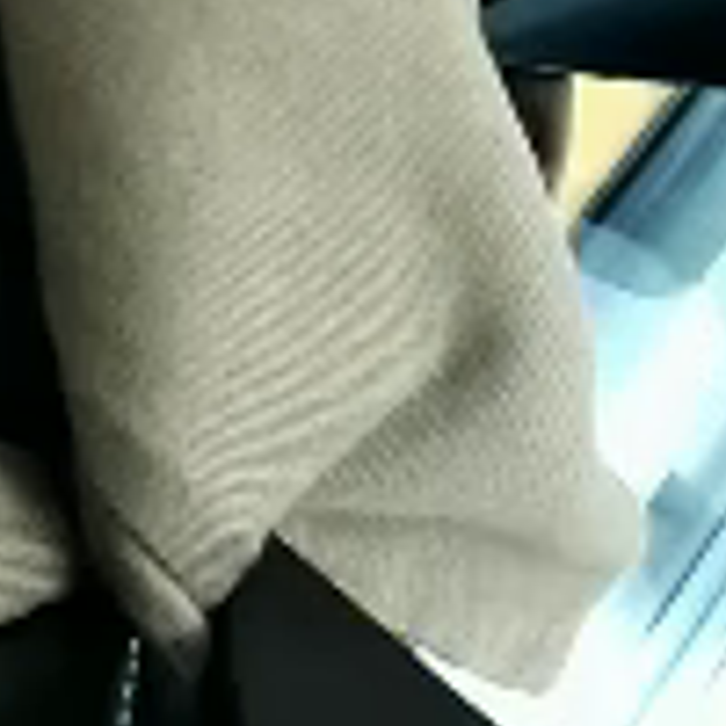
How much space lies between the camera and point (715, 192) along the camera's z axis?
487 mm

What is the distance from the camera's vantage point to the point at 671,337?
48.3 cm

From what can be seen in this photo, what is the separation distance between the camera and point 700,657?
52.3cm

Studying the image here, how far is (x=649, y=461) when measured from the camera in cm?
49.2

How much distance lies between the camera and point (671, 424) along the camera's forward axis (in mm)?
495
